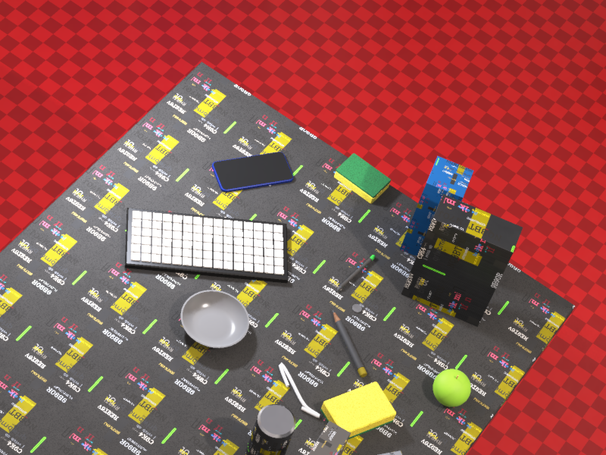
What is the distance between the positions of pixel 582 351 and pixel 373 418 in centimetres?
133.4

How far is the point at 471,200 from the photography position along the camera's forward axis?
4.840 meters

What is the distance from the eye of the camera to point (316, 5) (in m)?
5.137

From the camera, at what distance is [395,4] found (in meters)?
5.199

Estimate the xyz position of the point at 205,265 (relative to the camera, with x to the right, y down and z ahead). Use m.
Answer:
(-0.178, 0.070, 3.550)

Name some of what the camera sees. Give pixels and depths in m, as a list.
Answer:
- keyboard [206, 246]: 3.577 m

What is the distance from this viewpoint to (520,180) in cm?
491.2

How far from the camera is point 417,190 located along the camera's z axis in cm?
482.5

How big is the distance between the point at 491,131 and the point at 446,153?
0.511 ft

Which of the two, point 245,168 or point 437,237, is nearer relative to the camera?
point 437,237

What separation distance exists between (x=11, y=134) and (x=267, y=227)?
124.4 centimetres

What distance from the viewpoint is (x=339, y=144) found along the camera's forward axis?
191.52 inches

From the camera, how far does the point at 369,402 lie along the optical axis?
11.246 feet

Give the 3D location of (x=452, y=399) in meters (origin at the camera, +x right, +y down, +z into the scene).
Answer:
(0.266, 0.305, 3.450)

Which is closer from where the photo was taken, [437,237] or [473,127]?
[437,237]

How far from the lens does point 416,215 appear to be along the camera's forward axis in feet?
11.798

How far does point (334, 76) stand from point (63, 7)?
716 millimetres

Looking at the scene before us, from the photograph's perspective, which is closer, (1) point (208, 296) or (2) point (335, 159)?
(1) point (208, 296)
